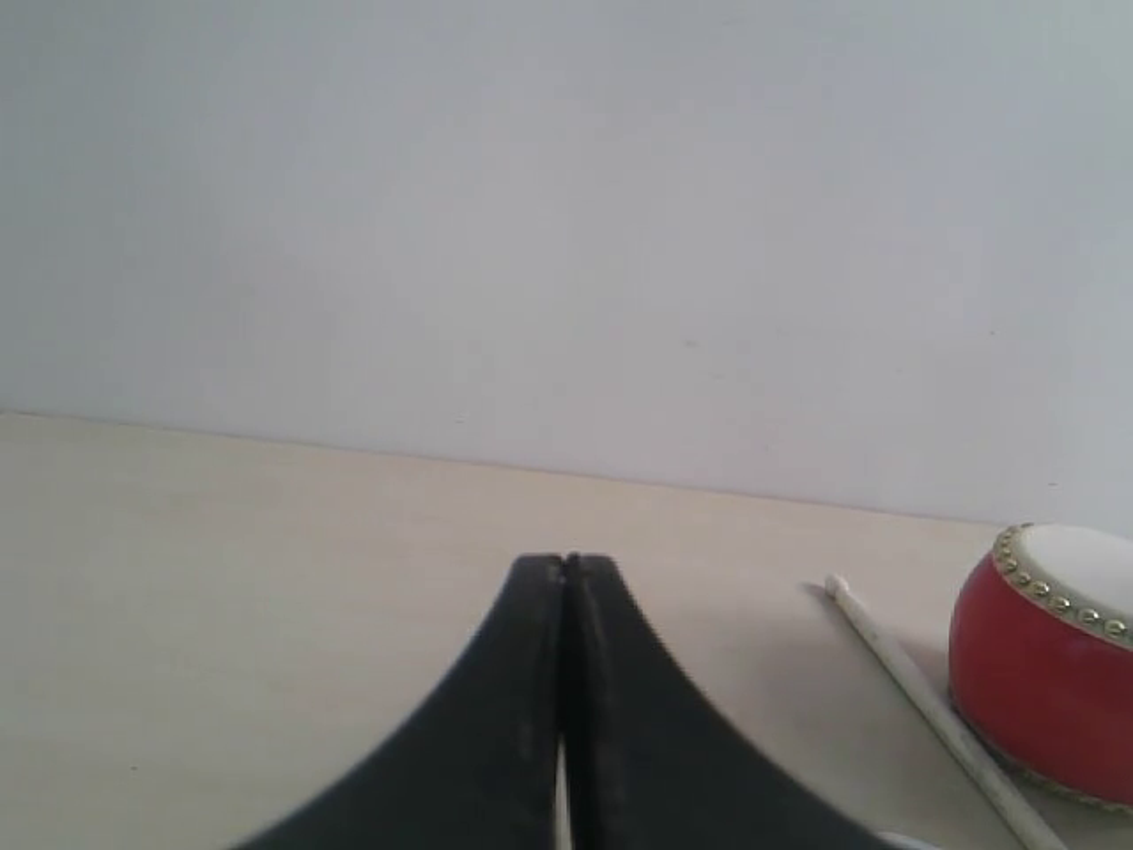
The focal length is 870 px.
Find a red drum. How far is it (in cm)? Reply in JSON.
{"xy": [1040, 645], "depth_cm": 40.0}
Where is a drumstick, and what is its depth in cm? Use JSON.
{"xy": [1001, 792], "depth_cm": 42.4}
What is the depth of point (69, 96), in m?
0.607
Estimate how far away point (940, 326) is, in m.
0.685
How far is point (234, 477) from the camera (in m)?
0.628
